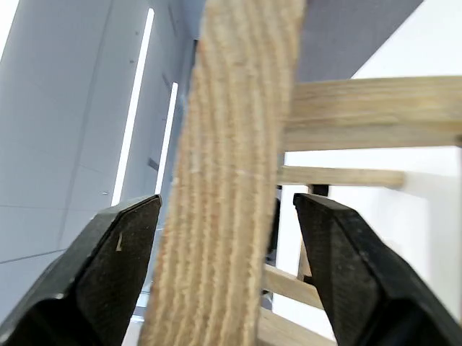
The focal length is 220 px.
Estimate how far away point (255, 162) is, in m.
0.074
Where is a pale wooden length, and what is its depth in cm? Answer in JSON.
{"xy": [204, 303], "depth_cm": 7.2}
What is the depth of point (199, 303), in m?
0.072
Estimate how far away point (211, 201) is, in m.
0.077
